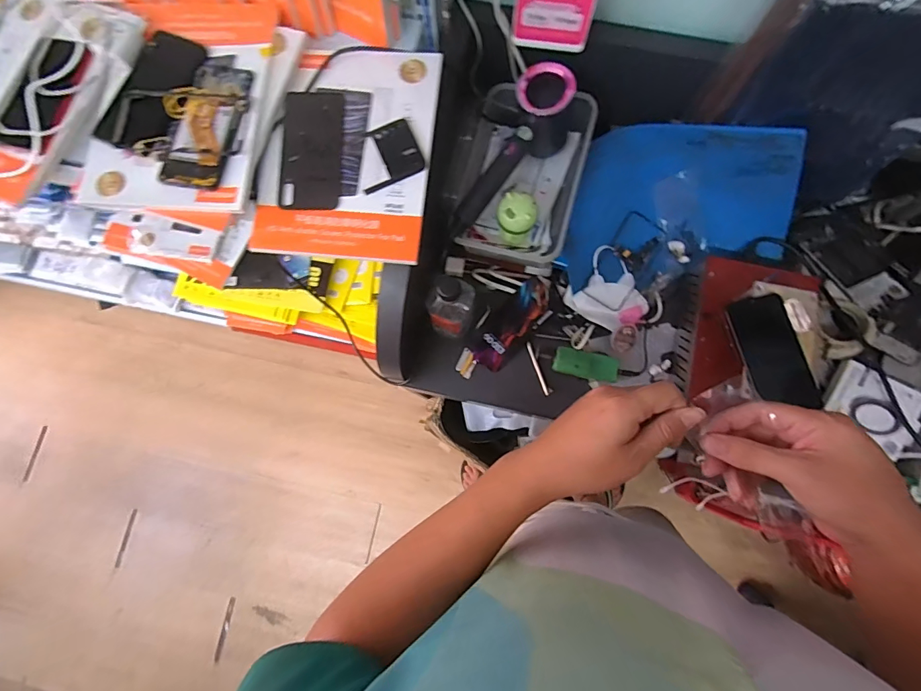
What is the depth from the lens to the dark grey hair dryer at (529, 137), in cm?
59.8
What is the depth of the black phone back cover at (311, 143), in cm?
51.5
